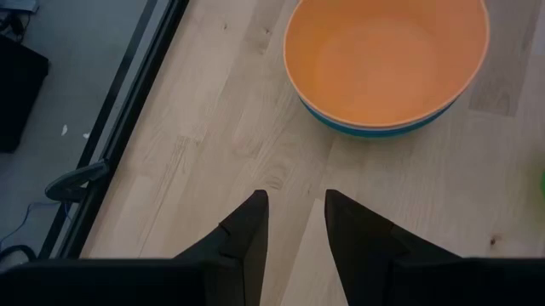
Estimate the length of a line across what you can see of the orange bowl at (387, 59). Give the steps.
Real size ≈ 15.4 cm
Opposite edges: (286, 68), (479, 68)
Size in the image = 479 − 286 = 193 px
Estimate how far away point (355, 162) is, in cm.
32.5
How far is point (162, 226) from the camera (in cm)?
37.7
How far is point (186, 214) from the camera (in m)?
0.371
